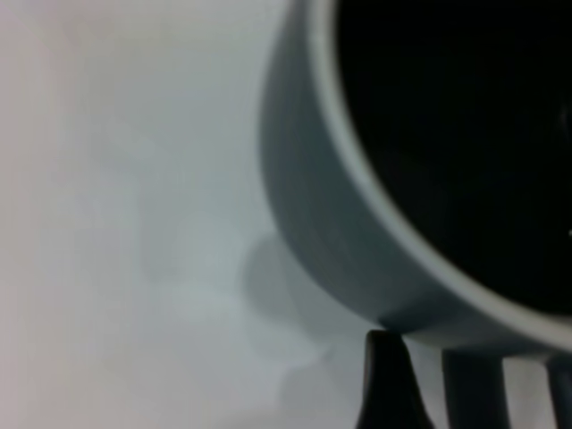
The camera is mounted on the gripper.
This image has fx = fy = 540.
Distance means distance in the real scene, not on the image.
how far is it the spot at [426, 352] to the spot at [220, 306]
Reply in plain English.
It's about 6.3 cm.
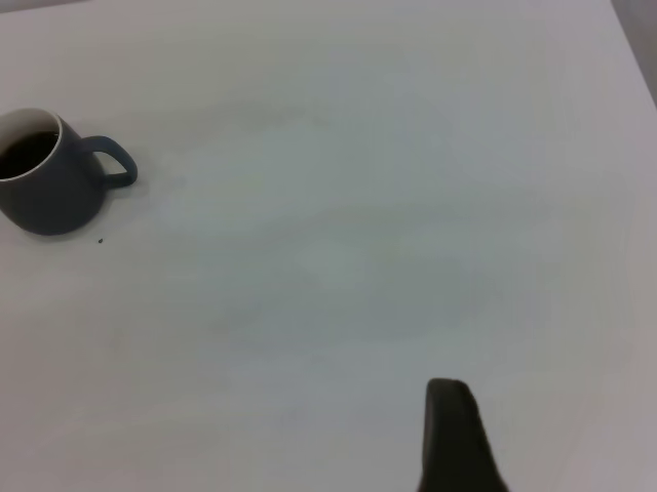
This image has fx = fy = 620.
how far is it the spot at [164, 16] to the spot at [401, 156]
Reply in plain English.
It's about 31.8 cm.
